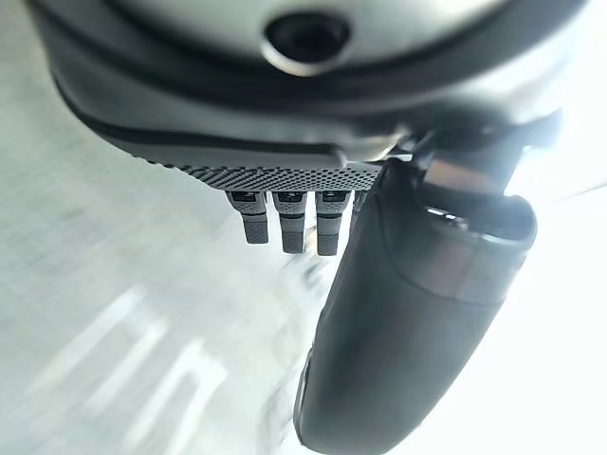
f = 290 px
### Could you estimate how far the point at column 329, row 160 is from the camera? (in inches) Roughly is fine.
approximately 2 in

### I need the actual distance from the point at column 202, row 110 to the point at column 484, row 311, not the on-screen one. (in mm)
approximately 67 mm

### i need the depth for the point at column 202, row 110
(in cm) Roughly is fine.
approximately 5 cm

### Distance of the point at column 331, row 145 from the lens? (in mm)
approximately 55 mm

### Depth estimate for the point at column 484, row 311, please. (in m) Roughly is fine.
approximately 0.06 m

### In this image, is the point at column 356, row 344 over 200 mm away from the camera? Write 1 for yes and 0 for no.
0

